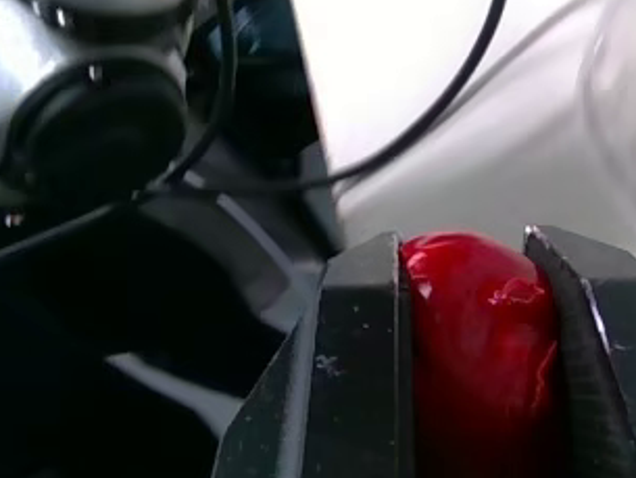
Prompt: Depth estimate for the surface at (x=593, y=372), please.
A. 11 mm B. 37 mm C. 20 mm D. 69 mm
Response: D

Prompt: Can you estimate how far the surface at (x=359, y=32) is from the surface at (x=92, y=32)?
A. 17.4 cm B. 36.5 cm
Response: A

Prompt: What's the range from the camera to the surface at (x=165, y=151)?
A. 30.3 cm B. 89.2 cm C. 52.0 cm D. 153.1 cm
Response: A

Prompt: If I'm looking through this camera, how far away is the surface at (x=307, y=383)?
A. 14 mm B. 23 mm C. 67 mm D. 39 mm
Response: C

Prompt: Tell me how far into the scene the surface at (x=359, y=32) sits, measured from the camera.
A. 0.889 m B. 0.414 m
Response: B

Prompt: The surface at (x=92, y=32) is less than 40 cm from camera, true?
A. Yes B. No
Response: A

